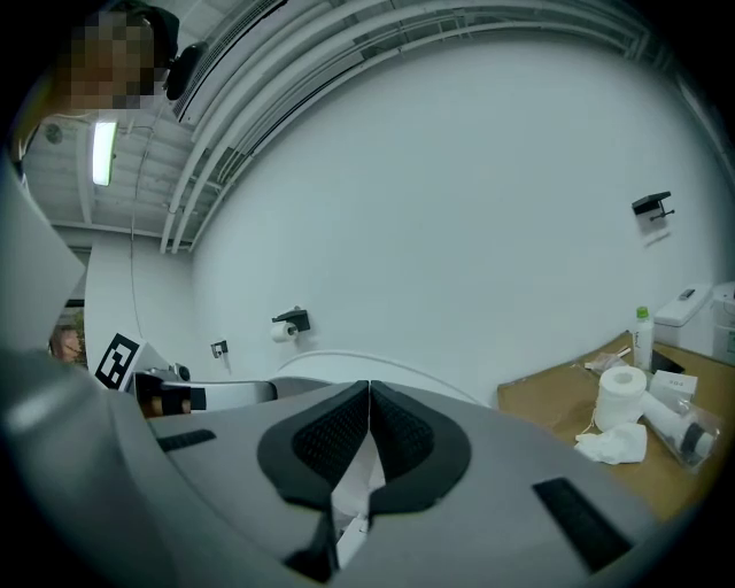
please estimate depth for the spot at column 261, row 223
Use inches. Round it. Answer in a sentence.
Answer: The camera sees the spot at column 261, row 223 at a depth of 39 inches.
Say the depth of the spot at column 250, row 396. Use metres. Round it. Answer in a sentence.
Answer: From the lens, the spot at column 250, row 396 is about 0.12 metres away.
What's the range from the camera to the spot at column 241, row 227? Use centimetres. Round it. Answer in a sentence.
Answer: The spot at column 241, row 227 lies at roughly 111 centimetres from the camera.
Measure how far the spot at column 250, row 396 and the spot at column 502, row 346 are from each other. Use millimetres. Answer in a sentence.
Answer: The 3D distance between the spot at column 250, row 396 and the spot at column 502, row 346 comes to 639 millimetres.
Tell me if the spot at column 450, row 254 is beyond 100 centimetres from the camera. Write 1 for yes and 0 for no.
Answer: 0
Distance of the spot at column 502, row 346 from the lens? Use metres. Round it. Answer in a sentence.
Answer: From the viewpoint of this photo, the spot at column 502, row 346 is 0.47 metres away.
